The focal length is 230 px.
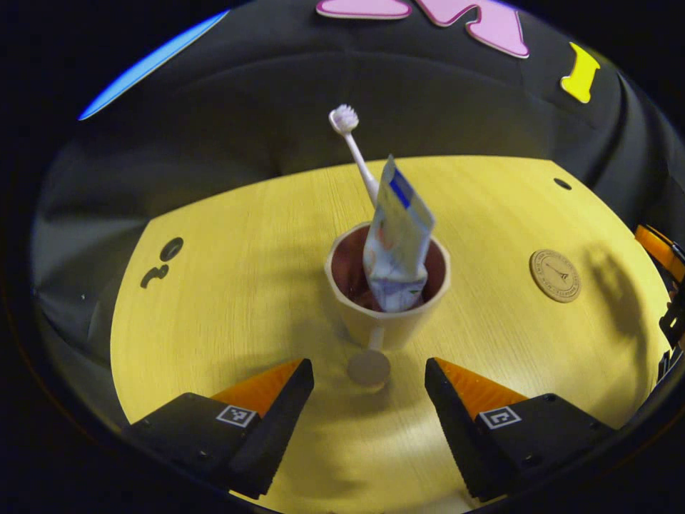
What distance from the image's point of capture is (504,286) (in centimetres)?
20.8

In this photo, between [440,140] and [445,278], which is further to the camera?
[440,140]

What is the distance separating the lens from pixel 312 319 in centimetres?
21.6

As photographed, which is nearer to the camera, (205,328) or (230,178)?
(205,328)

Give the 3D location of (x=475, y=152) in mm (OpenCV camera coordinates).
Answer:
(276, -261, 381)

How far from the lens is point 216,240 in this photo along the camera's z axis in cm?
31.0

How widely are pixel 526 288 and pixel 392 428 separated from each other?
0.733ft

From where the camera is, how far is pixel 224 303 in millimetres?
239

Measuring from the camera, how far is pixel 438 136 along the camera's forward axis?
0.333m

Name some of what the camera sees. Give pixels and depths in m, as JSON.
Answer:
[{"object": "coaster", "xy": [555, 275], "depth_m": 0.198}, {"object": "cup", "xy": [387, 319], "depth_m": 0.116}]

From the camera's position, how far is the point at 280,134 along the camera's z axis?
11.31 inches

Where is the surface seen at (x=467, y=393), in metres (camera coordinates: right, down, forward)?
(0.061, 0.080, 0.084)

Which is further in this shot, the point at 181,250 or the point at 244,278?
the point at 181,250

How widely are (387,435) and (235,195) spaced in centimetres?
45.3

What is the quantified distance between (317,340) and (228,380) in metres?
0.109

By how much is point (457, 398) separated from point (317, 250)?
0.745 ft

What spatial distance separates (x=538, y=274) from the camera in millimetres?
206

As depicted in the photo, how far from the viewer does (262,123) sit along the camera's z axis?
0.260 meters
